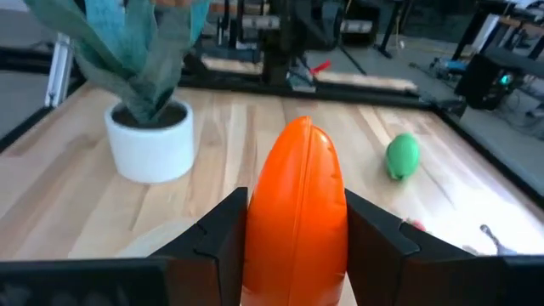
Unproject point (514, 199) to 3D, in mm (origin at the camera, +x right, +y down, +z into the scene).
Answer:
(357, 69, 401)

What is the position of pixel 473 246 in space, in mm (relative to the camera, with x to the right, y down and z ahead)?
(237, 111, 321)

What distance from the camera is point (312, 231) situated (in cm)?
8.2

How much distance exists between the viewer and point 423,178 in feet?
1.359

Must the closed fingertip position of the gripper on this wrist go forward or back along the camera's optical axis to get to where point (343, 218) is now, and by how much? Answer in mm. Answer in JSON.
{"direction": "back", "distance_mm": 22}

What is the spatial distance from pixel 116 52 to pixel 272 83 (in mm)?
345

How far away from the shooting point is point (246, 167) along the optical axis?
1.253ft

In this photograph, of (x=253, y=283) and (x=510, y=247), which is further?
(x=510, y=247)

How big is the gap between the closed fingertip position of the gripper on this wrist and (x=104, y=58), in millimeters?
237

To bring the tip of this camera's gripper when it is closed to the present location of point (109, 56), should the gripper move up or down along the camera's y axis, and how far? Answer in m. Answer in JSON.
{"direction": "up", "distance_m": 0.105}

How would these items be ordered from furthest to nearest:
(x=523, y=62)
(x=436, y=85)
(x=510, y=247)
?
(x=436, y=85)
(x=523, y=62)
(x=510, y=247)

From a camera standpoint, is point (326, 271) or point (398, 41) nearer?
point (326, 271)

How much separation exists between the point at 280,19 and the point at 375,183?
9.89 inches

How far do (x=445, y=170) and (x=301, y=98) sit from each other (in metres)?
0.294

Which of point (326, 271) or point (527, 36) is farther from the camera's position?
point (527, 36)

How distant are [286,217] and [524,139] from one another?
3309 mm

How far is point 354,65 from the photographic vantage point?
137.96 inches

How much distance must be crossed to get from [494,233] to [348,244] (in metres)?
0.366

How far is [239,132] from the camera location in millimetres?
449

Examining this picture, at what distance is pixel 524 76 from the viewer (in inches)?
111.35

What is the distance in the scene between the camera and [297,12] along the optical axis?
0.314 metres

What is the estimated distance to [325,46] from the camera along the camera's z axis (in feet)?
0.972

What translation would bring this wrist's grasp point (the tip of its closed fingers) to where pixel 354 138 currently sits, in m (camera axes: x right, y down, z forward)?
(0.134, -0.042, 0.370)

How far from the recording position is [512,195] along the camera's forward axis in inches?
16.10

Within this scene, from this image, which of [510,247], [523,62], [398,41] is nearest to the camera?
[510,247]

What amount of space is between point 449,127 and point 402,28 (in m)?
4.673

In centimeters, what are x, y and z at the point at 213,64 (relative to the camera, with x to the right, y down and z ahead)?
(-13.0, -20.3, 63.9)
